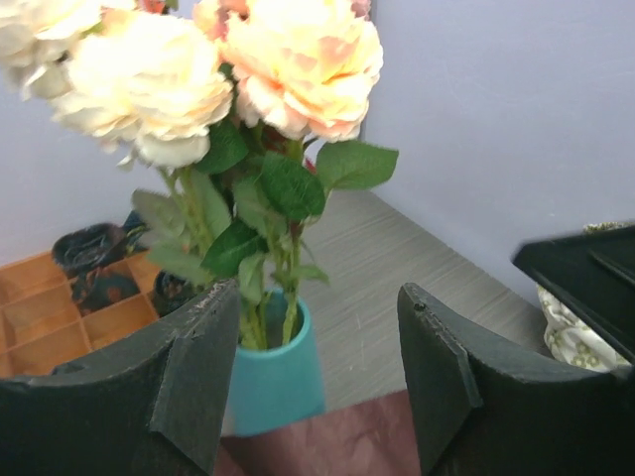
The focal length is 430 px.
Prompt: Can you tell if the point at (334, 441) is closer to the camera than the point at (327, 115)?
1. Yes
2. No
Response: 2

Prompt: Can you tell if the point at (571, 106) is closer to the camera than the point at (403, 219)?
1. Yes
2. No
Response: 1

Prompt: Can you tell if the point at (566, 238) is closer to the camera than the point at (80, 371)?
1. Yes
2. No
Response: 2

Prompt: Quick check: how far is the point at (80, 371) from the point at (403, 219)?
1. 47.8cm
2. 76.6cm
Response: 2

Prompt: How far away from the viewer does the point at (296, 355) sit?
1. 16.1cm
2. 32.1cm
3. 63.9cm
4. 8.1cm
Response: 2

